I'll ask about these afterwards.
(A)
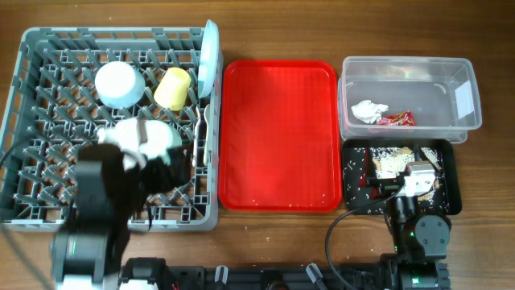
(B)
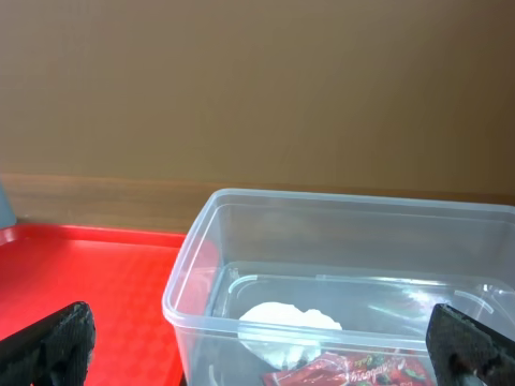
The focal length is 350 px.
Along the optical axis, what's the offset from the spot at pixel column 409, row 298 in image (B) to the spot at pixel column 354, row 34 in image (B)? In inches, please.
about 6.0 inches
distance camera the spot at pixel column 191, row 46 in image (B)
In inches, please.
about 21.0 inches
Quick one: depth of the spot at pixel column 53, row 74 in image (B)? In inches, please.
about 22.4 inches
